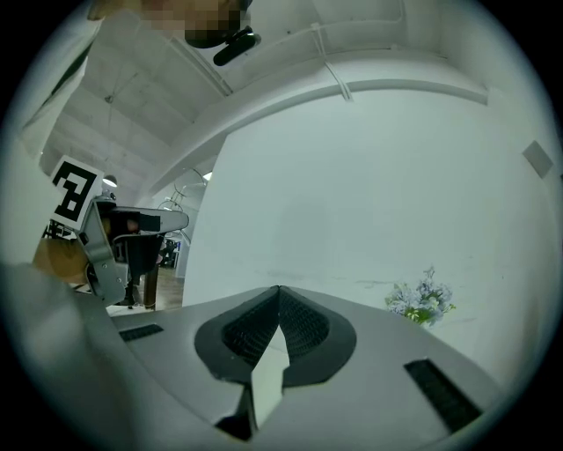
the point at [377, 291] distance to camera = 28.8 centimeters.
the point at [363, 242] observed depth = 34.3 centimeters.
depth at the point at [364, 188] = 38.5 centimeters.
